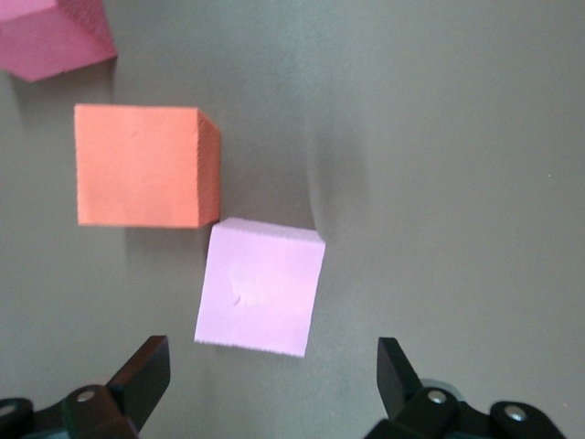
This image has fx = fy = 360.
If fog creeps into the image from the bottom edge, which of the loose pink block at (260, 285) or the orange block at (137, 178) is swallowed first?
the loose pink block
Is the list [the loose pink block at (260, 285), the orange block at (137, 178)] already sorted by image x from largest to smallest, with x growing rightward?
yes
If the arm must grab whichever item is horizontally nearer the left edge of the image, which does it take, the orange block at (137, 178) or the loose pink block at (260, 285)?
the orange block
